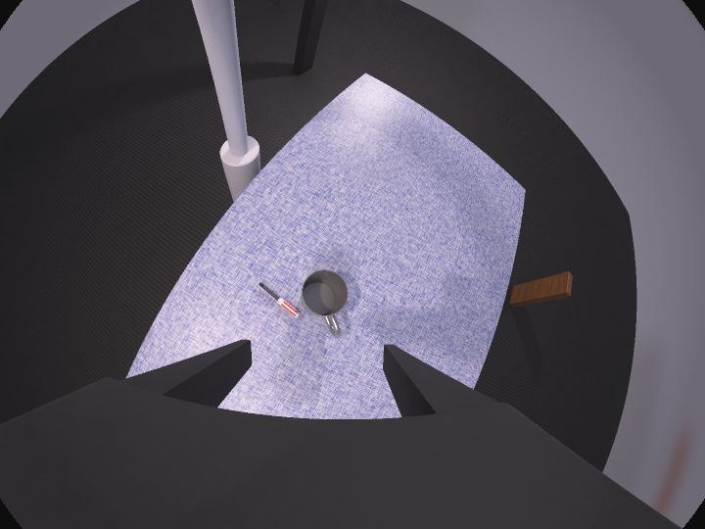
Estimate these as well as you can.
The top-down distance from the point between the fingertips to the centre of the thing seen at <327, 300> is 8.7 cm.
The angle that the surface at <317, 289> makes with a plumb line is 90 degrees.
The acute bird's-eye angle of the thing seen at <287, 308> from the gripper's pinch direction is 36 degrees.
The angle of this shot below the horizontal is 69 degrees.
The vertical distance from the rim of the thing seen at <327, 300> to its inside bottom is 8.6 cm.
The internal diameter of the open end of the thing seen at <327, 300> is 7.2 cm.
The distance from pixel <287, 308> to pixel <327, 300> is 7.8 cm.
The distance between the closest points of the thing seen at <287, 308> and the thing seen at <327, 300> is 1.0 cm.
